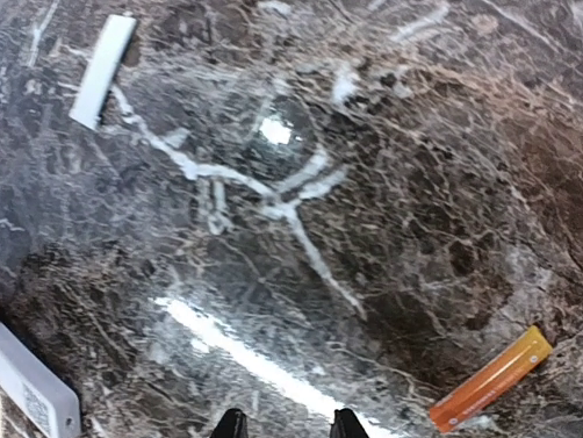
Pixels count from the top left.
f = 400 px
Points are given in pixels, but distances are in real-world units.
distance from the point at (287, 56) to the point at (423, 311)? No need to be exact. Write numbers in words. ten centimetres
camera distance: the point at (423, 311) less than the point at (280, 137)? Answer yes or no. yes
The point at (185, 137) and the point at (252, 379): distance? No need to be exact. Write numbers in words. ten centimetres
Where along the depth axis is the point at (19, 418), counting from the camera? No need to be exact. Write numbers in words. twenty-four centimetres
Please report the distance between the lens and the point at (185, 137). No need to be exact. Write numbers in words. sixteen centimetres
depth from camera for the point at (15, 395)
No need to be exact. Write numbers in words. twenty centimetres
10 centimetres: is the point at (252, 379) farther than that from the camera? Answer yes or no. yes
Measure the straight-line distance from the point at (19, 418) to the point at (15, 395). No need to be exact. Write numbers in words. seven centimetres
